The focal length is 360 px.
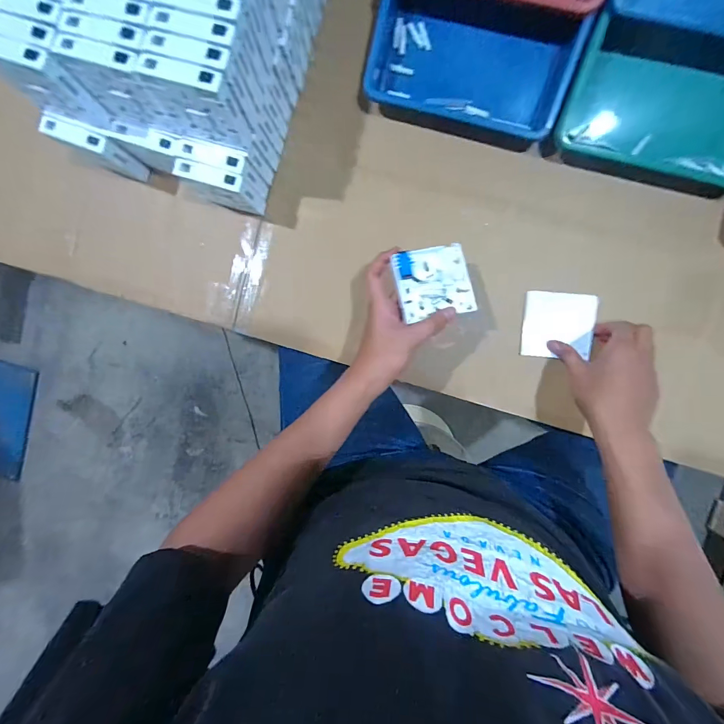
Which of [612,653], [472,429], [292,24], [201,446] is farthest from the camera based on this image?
[201,446]

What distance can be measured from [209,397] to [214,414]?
0.067 metres

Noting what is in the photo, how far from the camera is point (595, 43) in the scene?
1.331 ft

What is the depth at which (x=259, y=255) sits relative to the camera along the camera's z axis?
1.739ft

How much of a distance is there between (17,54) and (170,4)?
6.46 inches

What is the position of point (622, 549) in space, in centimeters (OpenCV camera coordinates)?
(26.3, 18.9, 36.6)

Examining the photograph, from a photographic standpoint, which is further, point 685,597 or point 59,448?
point 59,448

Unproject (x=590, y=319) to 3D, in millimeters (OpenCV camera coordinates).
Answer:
(300, -56, 476)

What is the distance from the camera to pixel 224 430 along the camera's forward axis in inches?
52.50

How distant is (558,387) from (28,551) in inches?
78.62

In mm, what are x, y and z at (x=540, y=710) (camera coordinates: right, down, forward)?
(91, 177, 184)

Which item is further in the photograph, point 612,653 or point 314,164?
point 314,164

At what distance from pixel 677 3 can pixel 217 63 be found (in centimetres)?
56.7

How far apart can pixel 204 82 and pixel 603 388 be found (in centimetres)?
51.4

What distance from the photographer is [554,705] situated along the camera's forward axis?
0.186 m

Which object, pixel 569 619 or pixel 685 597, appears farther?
pixel 685 597

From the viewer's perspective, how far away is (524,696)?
18.9cm

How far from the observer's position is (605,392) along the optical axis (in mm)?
402

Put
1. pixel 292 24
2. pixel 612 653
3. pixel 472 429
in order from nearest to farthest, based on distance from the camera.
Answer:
pixel 612 653, pixel 292 24, pixel 472 429

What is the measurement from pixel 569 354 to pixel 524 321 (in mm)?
73

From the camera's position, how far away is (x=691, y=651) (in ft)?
1.014

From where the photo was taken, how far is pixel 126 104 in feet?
1.339

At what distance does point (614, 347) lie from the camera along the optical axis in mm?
418
